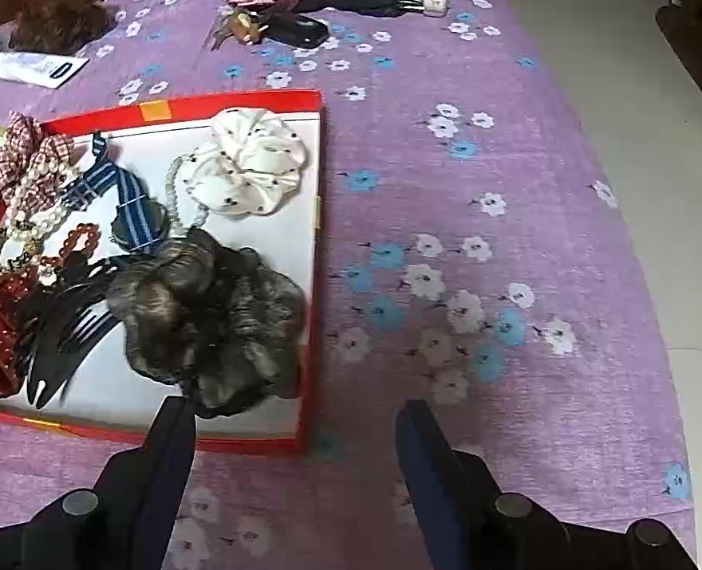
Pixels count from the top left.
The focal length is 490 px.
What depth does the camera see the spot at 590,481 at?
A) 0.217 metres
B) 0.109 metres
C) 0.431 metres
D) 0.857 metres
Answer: A
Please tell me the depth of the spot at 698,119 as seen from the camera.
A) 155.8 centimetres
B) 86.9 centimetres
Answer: A
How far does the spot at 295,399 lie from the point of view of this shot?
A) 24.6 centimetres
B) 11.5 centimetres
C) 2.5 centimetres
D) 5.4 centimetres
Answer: A
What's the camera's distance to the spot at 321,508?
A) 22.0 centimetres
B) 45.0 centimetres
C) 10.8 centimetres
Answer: A
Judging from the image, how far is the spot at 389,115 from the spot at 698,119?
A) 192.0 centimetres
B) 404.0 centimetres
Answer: A
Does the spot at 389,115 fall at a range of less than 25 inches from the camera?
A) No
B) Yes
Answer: B
